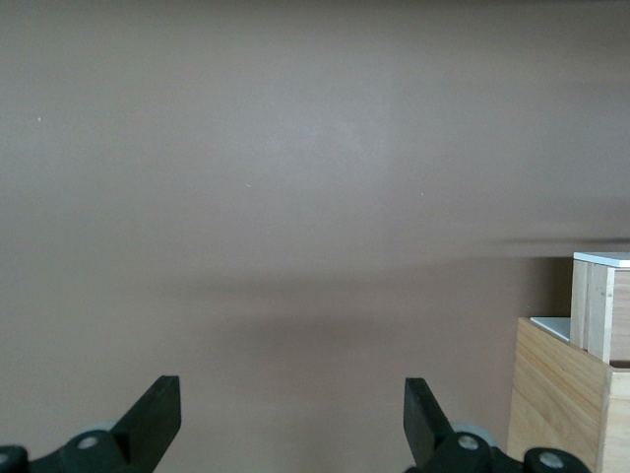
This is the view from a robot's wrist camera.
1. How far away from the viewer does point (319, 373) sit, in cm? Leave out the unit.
64.9
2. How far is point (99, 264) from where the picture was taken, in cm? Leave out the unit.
62.0
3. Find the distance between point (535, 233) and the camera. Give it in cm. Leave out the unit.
62.4
